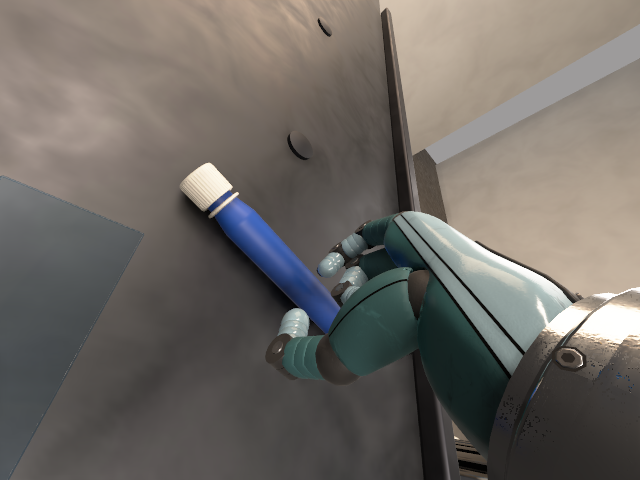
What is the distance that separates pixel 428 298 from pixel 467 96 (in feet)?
11.658

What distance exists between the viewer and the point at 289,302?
0.175 meters

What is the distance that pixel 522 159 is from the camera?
3.292 metres

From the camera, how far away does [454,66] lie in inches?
102.33

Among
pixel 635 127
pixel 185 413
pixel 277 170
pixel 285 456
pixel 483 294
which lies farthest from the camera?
pixel 635 127

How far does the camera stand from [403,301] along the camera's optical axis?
75mm

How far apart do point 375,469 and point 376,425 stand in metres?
0.025

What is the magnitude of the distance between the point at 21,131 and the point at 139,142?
0.042 m

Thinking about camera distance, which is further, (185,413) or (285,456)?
(285,456)

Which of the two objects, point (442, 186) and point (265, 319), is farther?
point (442, 186)

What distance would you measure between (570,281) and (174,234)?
3.391 metres

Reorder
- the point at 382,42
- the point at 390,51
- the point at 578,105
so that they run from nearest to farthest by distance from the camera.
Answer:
the point at 390,51, the point at 382,42, the point at 578,105

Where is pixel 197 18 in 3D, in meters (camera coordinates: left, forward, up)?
(0.097, 0.204, 0.175)

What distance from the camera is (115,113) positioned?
136 millimetres

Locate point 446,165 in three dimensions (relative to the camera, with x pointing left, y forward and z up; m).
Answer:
(-2.021, 4.132, 1.190)

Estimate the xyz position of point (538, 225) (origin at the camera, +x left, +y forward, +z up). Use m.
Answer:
(-2.401, 2.842, 0.159)

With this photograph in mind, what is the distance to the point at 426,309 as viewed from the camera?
69mm

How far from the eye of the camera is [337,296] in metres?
0.133

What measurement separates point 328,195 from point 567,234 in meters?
3.447

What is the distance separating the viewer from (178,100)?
0.545 feet

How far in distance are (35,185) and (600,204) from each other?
377.6 cm

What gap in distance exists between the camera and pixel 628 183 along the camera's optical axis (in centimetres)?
245.8

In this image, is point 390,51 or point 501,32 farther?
point 501,32
